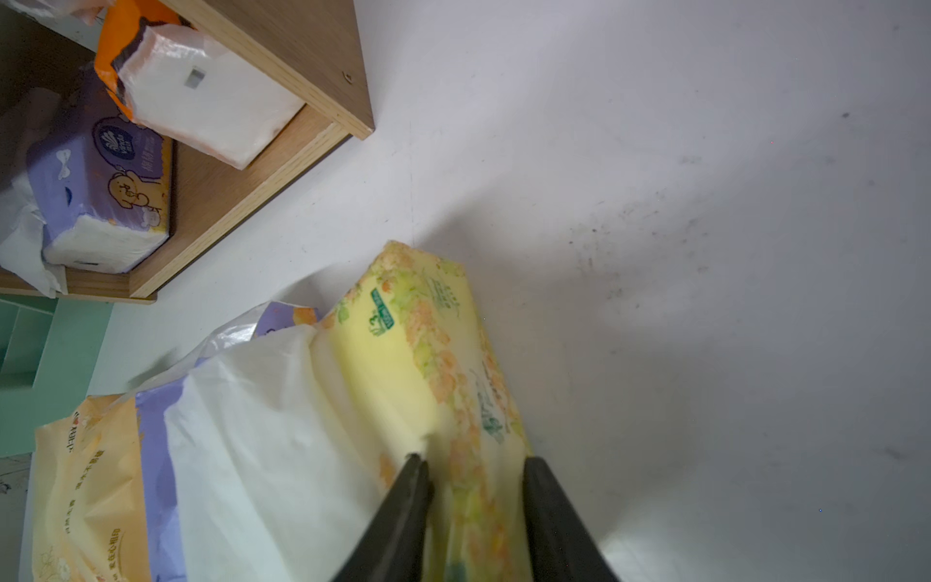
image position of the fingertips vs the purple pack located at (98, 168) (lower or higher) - lower
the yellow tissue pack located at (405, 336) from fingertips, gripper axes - 0.7 inches to the left, 1.3 inches up and 0.7 inches forward
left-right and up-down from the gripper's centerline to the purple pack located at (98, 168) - 10.7 inches to the left and 2.2 inches up
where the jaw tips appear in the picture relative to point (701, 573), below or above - above
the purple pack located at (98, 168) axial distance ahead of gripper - 7.3 inches
